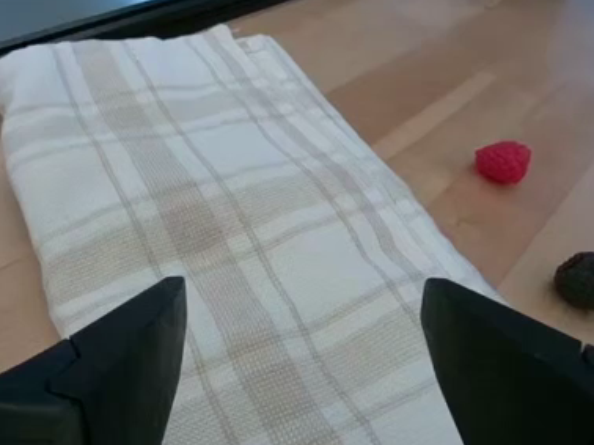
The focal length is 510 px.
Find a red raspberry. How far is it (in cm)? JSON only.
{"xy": [502, 159], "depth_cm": 27.9}
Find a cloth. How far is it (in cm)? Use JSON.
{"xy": [194, 170], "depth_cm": 23.7}
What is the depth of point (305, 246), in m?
0.228
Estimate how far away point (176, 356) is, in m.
0.101
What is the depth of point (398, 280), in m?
0.225
